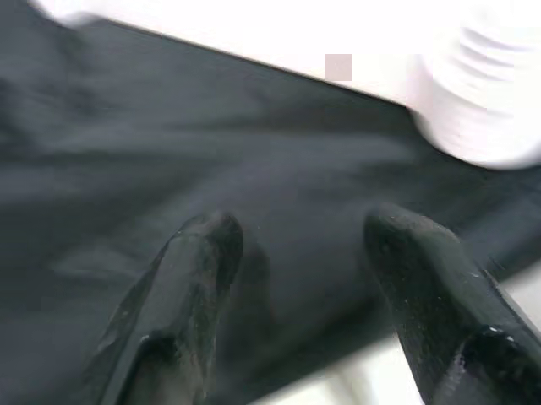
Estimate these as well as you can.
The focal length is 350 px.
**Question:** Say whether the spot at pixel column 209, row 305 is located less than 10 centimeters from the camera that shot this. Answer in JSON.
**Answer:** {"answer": true}

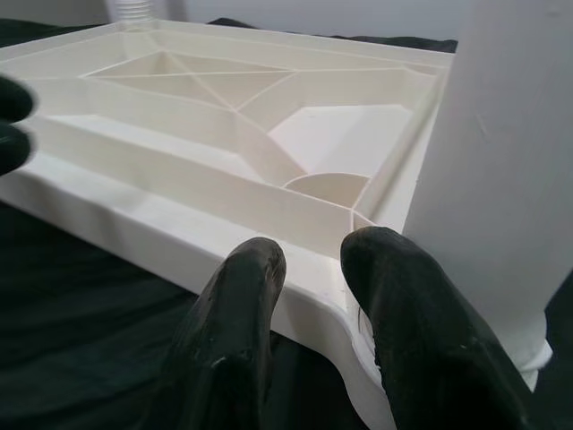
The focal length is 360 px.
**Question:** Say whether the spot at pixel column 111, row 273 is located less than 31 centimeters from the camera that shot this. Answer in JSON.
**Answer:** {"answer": true}

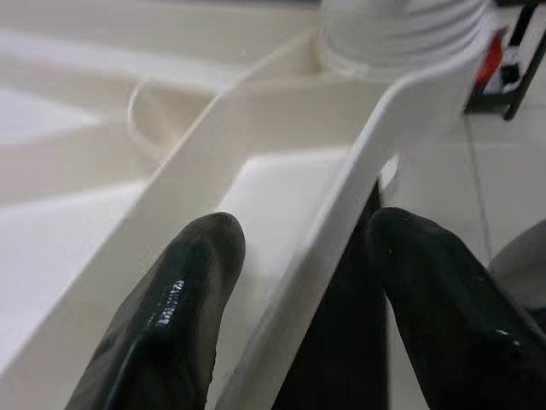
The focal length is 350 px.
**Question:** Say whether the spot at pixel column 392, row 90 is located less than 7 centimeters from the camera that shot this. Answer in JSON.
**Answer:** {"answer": false}

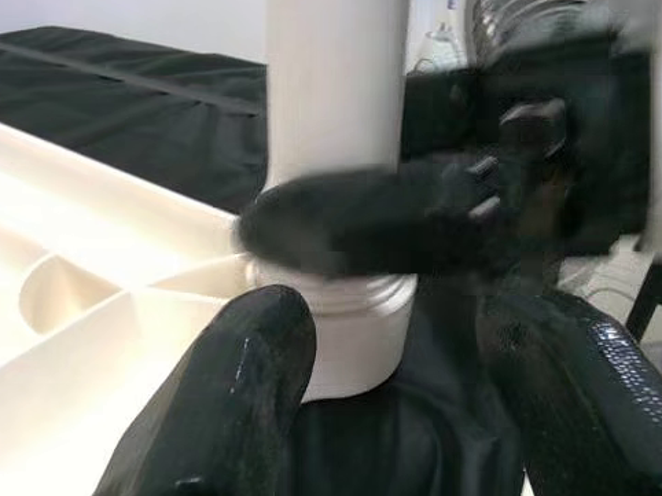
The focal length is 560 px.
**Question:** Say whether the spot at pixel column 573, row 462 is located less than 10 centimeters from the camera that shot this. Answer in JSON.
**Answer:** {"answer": true}

